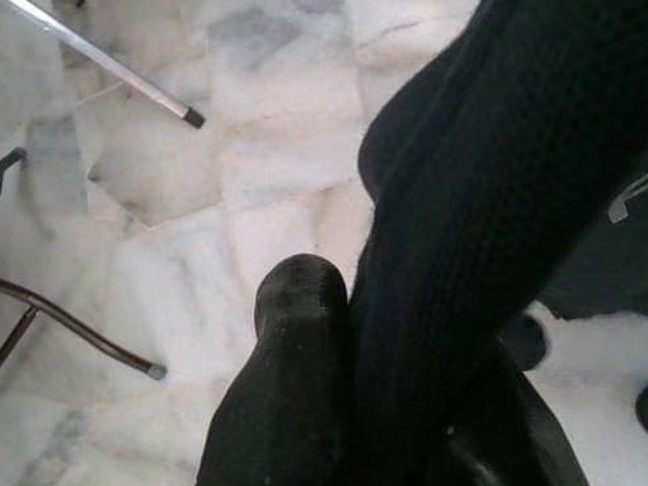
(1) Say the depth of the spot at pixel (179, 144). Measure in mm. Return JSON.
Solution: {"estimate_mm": 926}
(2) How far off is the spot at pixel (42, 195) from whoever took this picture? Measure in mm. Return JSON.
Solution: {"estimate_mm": 1065}
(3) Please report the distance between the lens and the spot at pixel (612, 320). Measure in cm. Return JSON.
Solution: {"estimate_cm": 60.2}
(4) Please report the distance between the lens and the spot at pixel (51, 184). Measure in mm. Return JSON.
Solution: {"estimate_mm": 1057}
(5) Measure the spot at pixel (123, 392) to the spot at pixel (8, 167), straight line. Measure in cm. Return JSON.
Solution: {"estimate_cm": 57.2}
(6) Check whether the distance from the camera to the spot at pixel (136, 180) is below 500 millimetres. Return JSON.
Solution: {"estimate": false}
